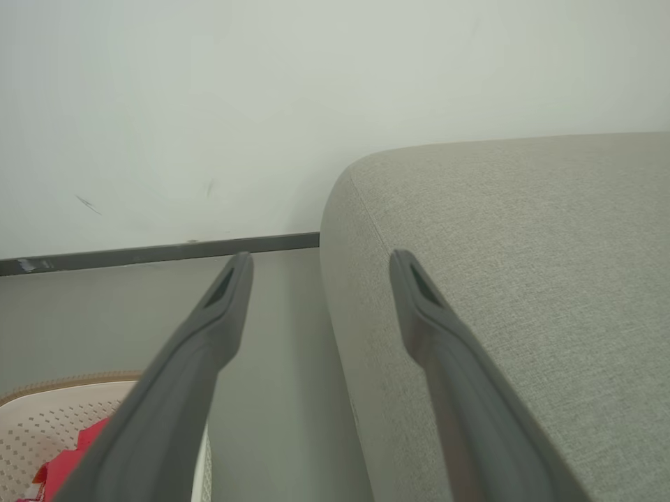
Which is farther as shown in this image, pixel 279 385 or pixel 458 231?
pixel 279 385

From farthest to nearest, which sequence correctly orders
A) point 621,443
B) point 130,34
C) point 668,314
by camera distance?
1. point 130,34
2. point 668,314
3. point 621,443

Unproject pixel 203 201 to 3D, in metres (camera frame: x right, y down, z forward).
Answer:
(-0.296, -0.113, 0.763)

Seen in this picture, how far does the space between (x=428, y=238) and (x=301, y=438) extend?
1.301ft

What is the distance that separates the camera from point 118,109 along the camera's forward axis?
2.019ft

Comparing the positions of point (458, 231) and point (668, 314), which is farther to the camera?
point (458, 231)

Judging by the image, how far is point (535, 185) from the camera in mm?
405

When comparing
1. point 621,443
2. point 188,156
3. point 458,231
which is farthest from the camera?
point 188,156

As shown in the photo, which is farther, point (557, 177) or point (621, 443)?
point (557, 177)

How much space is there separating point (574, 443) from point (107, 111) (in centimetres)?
79.2

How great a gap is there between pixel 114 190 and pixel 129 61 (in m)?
0.26

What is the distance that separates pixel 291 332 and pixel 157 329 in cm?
28.0

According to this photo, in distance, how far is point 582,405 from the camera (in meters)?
0.22

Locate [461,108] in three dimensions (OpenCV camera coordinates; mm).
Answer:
(250, -284, 727)

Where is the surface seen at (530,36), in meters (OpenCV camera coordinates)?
(0.348, -0.382, 0.657)

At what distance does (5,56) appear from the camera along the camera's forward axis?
1.731ft

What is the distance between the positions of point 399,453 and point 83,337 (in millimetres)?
674

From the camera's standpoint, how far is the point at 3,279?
74.2 centimetres

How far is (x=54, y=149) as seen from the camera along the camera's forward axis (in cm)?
63.0

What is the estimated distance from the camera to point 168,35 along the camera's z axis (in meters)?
0.56

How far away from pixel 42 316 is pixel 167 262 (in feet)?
0.95

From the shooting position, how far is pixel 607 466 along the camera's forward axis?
19.9 centimetres

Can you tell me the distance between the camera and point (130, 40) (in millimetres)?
557
